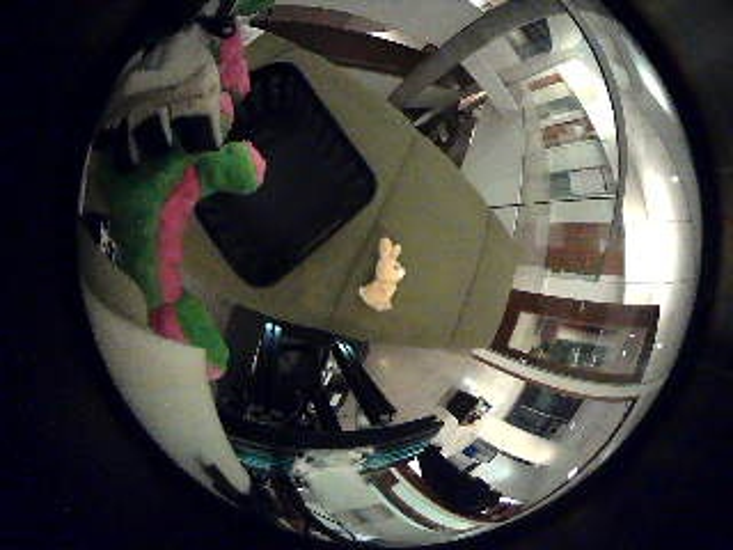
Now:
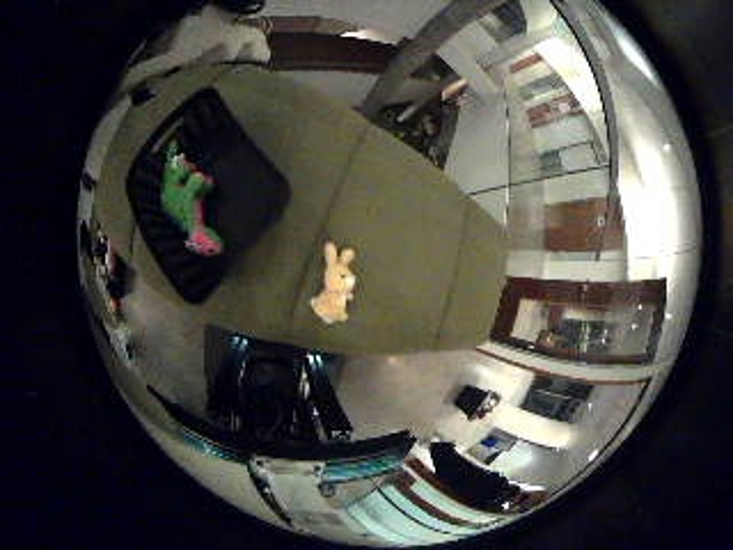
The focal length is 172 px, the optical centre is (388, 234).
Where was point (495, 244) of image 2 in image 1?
[508, 256]
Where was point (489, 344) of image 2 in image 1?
[486, 352]
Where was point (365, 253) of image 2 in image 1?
[407, 249]
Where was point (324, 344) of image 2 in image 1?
[361, 331]
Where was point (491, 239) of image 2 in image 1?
[504, 250]
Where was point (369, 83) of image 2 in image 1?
[391, 85]
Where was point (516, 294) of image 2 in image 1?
[517, 307]
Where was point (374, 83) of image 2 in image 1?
[396, 86]
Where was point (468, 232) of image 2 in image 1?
[487, 241]
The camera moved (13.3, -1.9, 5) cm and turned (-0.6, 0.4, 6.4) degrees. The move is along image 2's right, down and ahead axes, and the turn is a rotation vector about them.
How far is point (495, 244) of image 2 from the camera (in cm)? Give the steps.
Match in image 1: (508, 256)
Lens distortion: too large to triangulate
Depth ≈ 91.7 cm
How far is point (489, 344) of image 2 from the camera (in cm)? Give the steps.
Match in image 1: (486, 352)
Lens distortion: too large to triangulate
Depth ≈ 156.4 cm
